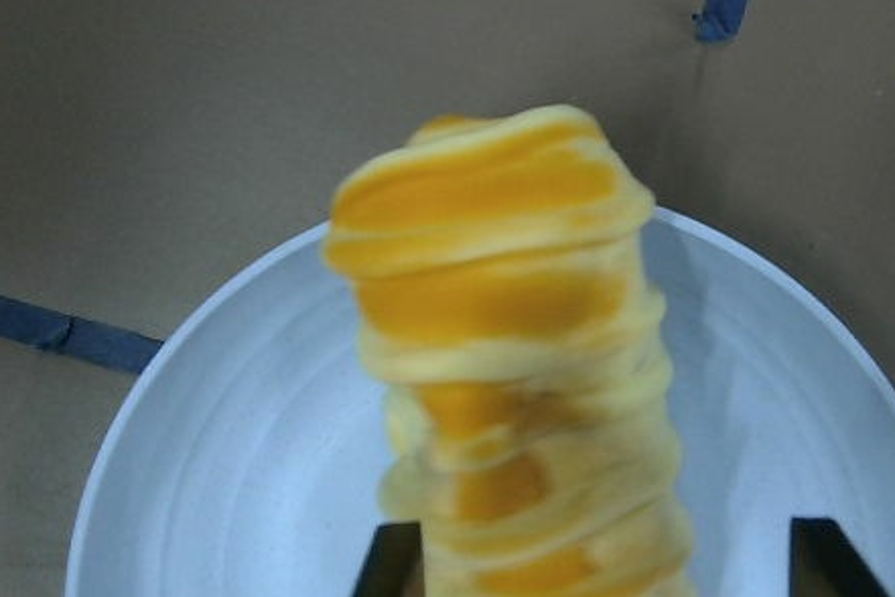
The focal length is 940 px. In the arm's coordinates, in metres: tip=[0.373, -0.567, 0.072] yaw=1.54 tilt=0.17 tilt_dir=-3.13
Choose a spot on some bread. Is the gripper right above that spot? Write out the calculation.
Bread: pixel (520, 407)
Where the gripper would land: (598, 542)
Gap right in the picture ~ -0.014 m
Gap up in the picture ~ 0.025 m
Picture right, in the arm's axes = (cos(yaw), sin(yaw)) = (cos(1.54), sin(1.54)) = (0.031, 1.000)
Picture up, in the arm's axes = (-sin(yaw), cos(yaw)) = (-1.000, 0.031)
Move = gap right * picture right + gap up * picture up = -0.014 * (0.031, 1.000) + 0.025 * (-1.000, 0.031) = (-0.025, -0.013) m
New position = tip + move = (0.373, -0.567) + (-0.025, -0.013) = (0.348, -0.580) m
Distance to move = sqrt((-0.025)**2 + (-0.013)**2) = 0.028 m
Lined up (within 0.02 m)? 0.028 >= 0.02, so no
